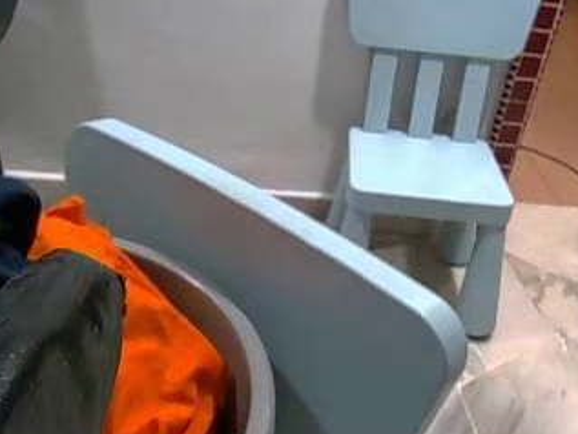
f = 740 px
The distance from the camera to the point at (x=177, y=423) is 17.8 in.
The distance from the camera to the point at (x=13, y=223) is 15.4 in.
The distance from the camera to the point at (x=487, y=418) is 50.6 in.
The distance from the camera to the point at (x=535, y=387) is 53.6 in.
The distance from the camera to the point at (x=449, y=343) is 17.5 in.
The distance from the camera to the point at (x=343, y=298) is 18.5 in.
